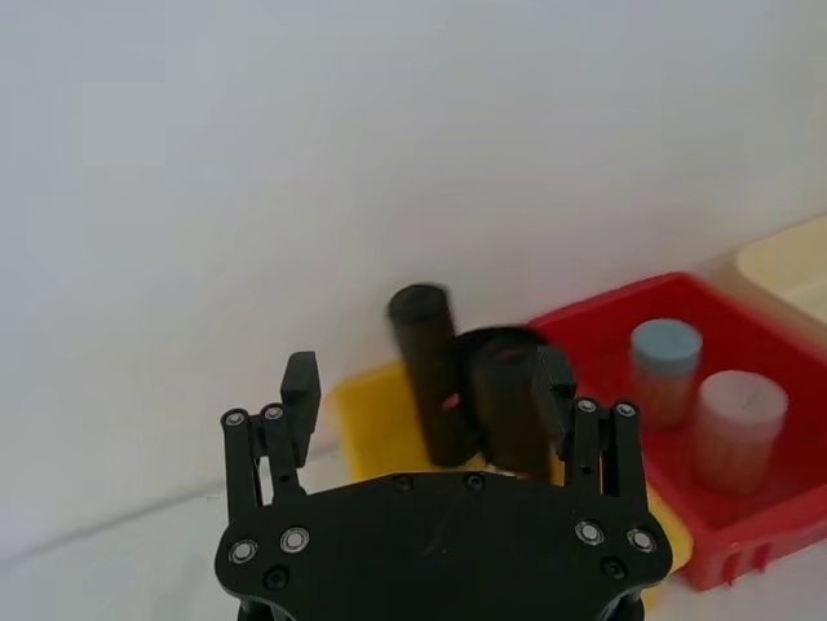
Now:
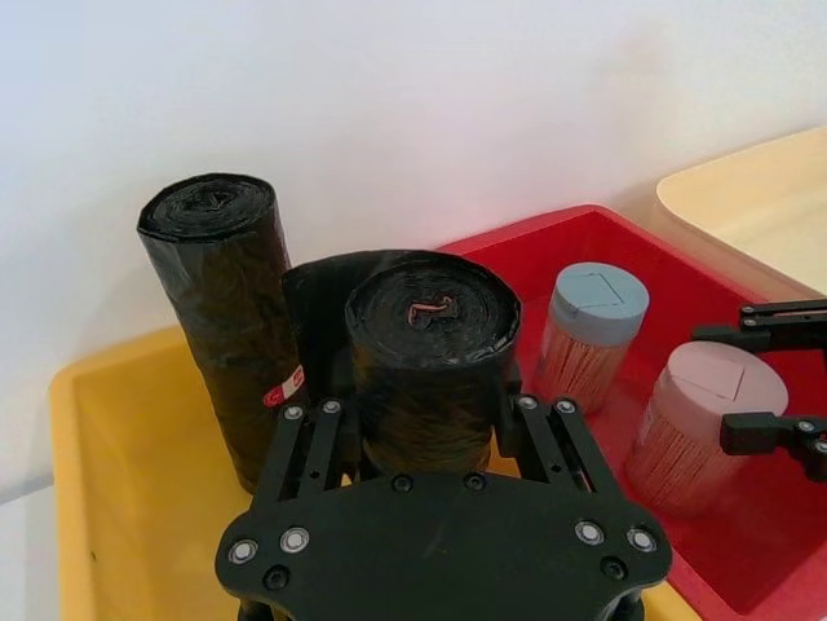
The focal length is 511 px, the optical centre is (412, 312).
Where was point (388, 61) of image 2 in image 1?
[509, 205]
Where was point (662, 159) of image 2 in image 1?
[744, 228]
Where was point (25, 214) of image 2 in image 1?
[320, 308]
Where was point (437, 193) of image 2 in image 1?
[549, 275]
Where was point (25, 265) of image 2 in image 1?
[317, 334]
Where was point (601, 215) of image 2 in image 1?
[683, 280]
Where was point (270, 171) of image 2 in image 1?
[441, 273]
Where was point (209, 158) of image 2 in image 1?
[408, 270]
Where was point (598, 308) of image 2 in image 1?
[661, 351]
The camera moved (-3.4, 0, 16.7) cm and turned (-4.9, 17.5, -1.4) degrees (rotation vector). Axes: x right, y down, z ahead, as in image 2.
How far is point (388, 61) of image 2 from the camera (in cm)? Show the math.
Match in image 1: (509, 205)
Lens distortion: small
Without the rotation = (509, 205) rotated by (4.9, -17.5, 1.4) degrees = (355, 160)
Shift in y = 160 - 61 = 99 px
Pixels from centre = 160 - 312 = -152 px
Depth = (focal length * move down - pixels from centre * move ahead) / shift = (511 * 0 - (-152) * 16.7) / 99 = (0 - (-2538.4)) / 99 = 2538.4 / 99 = 25.6 cm
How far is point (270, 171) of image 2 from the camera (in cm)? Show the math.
Match in image 1: (441, 273)
Lens distortion: small
Without the rotation = (441, 273) rotated by (4.9, -17.5, 1.4) degrees = (283, 225)
Shift in y = 225 - 171 = 54 px
Pixels from centre = 225 - 312 = -87 px
Depth = (focal length * move down - pixels from centre * move ahead) / shift = (511 * 0 - (-87) * 16.7) / 54 = (0 - (-1452.9)) / 54 = 1452.9 / 54 = 26.9 cm
